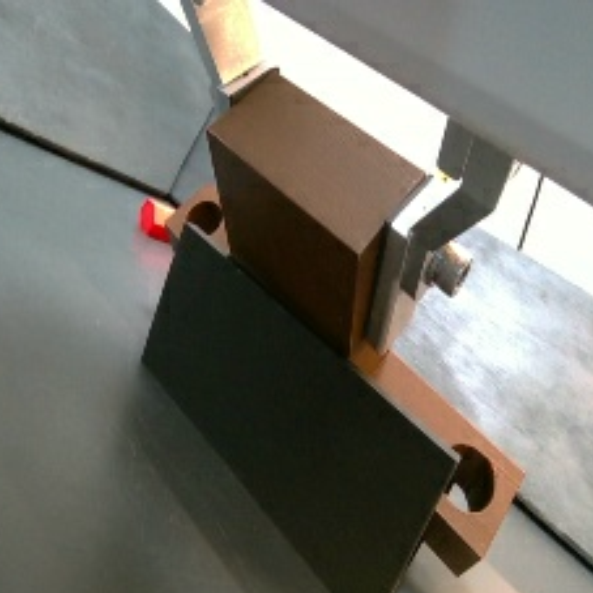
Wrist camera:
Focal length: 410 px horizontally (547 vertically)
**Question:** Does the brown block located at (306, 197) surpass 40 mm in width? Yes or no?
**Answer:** yes

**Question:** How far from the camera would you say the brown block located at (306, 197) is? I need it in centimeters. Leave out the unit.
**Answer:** 11.5

